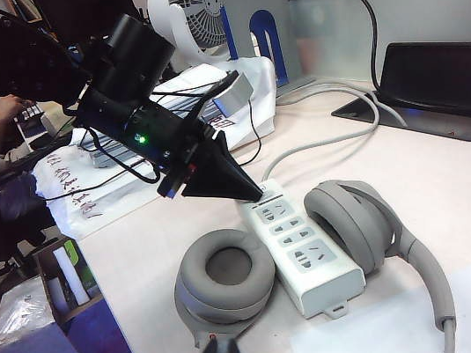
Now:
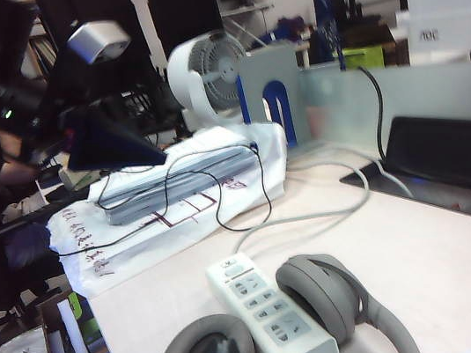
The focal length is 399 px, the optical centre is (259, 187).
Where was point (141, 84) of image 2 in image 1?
hidden
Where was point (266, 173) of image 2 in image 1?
[255, 110]
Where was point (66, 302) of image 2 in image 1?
[62, 249]
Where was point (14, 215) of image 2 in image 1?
[3, 166]
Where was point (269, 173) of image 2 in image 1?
[258, 110]
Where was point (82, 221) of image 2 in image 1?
[67, 165]
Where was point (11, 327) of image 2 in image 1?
[11, 276]
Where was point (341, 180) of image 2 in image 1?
[333, 113]
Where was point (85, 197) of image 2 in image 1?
[69, 141]
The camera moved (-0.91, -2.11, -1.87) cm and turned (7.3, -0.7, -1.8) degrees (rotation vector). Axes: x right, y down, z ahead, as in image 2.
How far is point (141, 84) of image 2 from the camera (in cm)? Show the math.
Match in image 1: hidden, so can't triangulate
Estimated depth ≈ 147.8 cm
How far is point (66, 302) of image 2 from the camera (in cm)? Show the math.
Match in image 1: (62, 249)
Lens distortion: small
Corrected for the turn = (62, 249) rotated by (-7.3, 0.7, 1.8) degrees = (60, 295)
Disparity in y = 295 - 302 = -7 px, too small to triangulate
Estimated depth ≈ 119.9 cm
